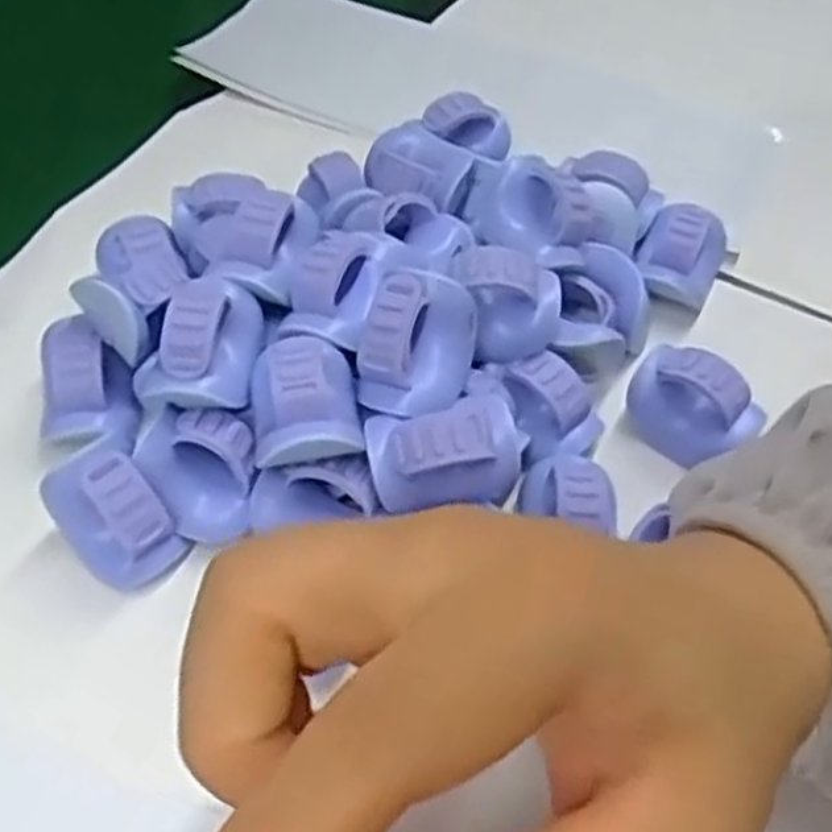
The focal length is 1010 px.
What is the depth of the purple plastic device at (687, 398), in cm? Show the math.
Edges: (658, 346), (718, 455)
Actual span ≈ 4.0 cm
Apparent span = √((718 - 658)² + (455 - 346)²) = 124 px
Depth = focal length × actual span / apparent span = 1010 × 4.0 / 124 = 32.6 cm
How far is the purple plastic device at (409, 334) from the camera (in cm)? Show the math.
Edges: (416, 270), (416, 417)
Actual span ≈ 4.3 cm
Apparent span = 417 - 270 = 147 px
Depth = focal length × actual span / apparent span = 1010 × 4.3 / 147 = 29.5 cm
